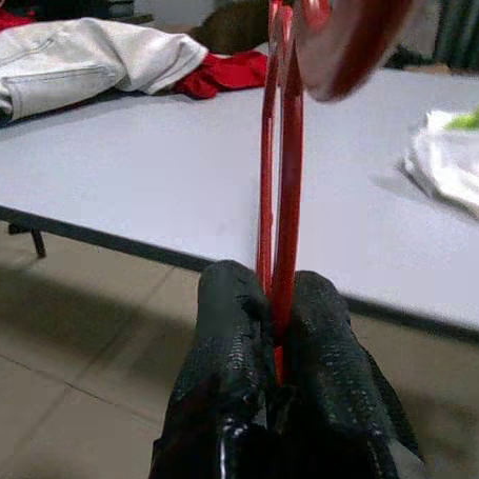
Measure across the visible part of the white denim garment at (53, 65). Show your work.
True size ≈ 11.1 cm
Edges: (45, 23), (61, 107)
Size in the image = √((61 - 45)² + (107 - 23)²) = 86 px
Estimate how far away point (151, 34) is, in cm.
58.2
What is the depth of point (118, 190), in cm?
34.9
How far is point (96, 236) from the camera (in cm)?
29.8
